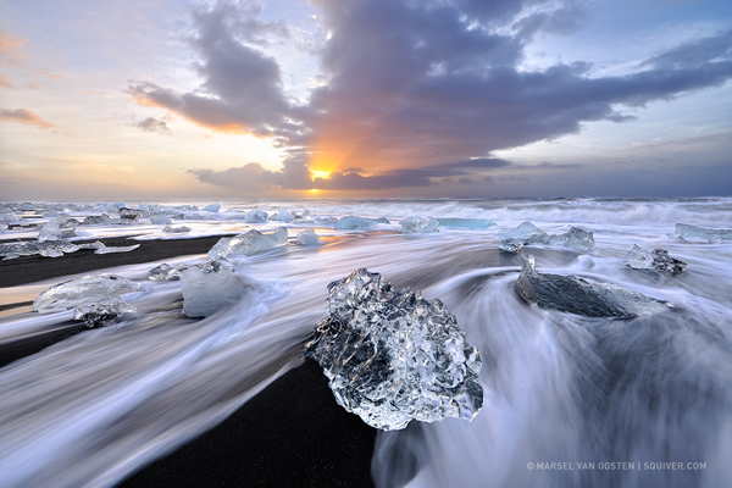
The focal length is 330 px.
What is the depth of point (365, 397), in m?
1.036
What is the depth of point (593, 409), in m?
1.153
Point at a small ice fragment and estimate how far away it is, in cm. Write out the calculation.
Location: (394, 355)
Edges: (330, 311), (480, 410)
Size in pixels = √((480 − 330)² + (410 − 311)²) = 180 px
Real size ≈ 58.0 cm
Depth = focal length × real size / size in pixels = 330 × 58.0 / 180 = 106.3 cm
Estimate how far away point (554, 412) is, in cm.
114.5
